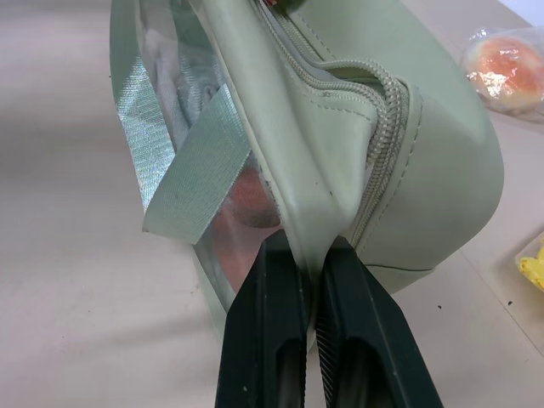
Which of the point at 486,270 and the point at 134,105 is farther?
the point at 486,270

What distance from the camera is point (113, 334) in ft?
0.600

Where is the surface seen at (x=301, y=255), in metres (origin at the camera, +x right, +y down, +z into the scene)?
(0.007, 0.011, 0.071)

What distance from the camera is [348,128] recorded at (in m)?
0.083

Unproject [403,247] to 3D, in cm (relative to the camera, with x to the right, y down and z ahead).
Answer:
(4.4, 1.4, 11.0)

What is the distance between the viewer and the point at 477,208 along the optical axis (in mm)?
100

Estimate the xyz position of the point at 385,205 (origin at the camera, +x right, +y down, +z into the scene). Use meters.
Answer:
(0.033, 0.000, 0.095)

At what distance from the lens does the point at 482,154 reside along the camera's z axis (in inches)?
3.72

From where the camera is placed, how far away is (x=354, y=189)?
0.080 meters

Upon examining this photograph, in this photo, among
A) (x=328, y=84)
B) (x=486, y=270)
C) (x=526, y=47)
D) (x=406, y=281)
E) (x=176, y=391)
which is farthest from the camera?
(x=526, y=47)

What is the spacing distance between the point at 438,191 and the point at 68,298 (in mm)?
196

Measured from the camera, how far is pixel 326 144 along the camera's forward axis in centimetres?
8.5

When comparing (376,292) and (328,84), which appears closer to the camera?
(376,292)

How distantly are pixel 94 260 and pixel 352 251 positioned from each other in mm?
179

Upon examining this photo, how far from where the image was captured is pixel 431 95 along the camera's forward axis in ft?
0.297

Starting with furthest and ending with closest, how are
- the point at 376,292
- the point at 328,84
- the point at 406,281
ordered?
the point at 406,281 > the point at 328,84 > the point at 376,292

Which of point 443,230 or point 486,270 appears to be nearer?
point 443,230

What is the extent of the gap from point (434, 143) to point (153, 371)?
0.173 meters

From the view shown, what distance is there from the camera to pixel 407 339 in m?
0.062

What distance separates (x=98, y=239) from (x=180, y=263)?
5.4 cm

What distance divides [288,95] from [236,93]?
1.3 centimetres

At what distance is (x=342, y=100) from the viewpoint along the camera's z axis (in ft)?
0.282
